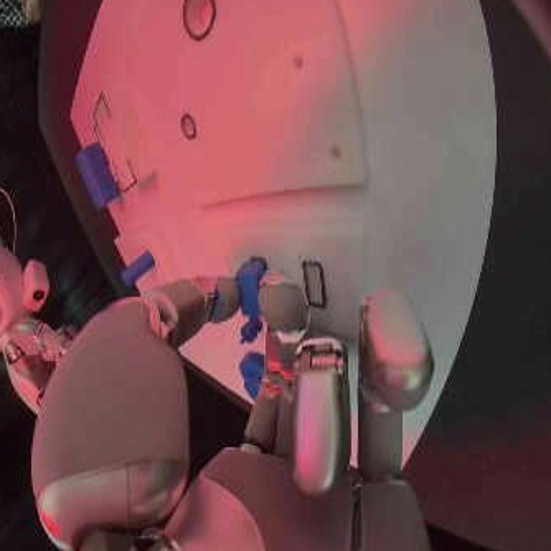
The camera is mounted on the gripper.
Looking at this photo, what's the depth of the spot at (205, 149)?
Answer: 11.9 cm.
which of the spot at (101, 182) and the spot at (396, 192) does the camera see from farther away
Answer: The spot at (101, 182).
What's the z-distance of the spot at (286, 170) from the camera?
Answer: 10.1 cm.
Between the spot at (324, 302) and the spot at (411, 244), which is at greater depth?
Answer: The spot at (324, 302).
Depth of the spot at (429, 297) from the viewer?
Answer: 9.3 cm.
